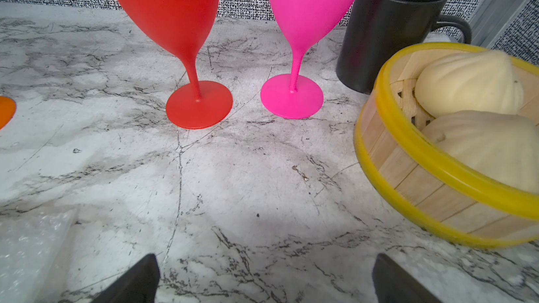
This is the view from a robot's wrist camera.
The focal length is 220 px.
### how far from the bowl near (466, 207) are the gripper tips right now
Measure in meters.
Something like 0.135 m.

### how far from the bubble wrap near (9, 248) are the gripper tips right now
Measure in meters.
Something like 0.203 m.

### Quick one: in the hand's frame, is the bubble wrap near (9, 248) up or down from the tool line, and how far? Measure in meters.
Go 0.050 m down.

